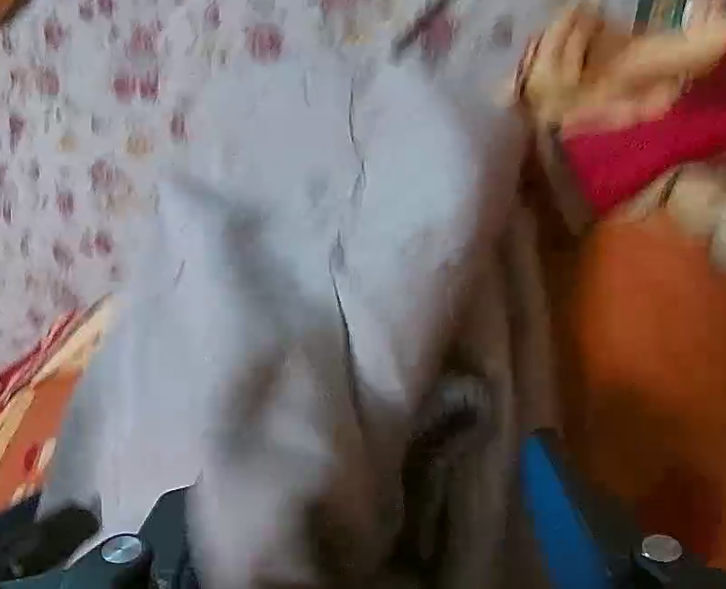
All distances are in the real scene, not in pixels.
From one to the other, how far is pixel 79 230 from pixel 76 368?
0.453ft

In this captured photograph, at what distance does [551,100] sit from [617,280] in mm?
118

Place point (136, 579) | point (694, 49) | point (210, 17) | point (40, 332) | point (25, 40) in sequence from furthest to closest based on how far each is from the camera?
point (40, 332)
point (25, 40)
point (210, 17)
point (694, 49)
point (136, 579)

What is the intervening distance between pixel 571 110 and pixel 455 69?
10.3 cm

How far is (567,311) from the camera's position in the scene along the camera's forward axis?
198 mm

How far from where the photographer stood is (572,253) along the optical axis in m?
0.21

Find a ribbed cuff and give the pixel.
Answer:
(449, 408)

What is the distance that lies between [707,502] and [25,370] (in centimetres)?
67.3

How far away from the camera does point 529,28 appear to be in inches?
11.94

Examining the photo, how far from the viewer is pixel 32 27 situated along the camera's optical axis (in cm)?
41.1

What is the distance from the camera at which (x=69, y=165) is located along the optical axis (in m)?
0.46

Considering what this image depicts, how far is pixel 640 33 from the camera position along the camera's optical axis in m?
0.22

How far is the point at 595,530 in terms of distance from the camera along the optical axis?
78mm

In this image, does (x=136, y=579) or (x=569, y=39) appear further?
(x=569, y=39)

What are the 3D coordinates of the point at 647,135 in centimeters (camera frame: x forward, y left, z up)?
(19.5, -11.4, 6.4)

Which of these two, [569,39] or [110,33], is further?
[110,33]

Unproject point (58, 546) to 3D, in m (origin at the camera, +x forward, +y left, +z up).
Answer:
(0.174, 0.118, -0.096)

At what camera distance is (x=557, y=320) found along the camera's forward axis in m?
0.20
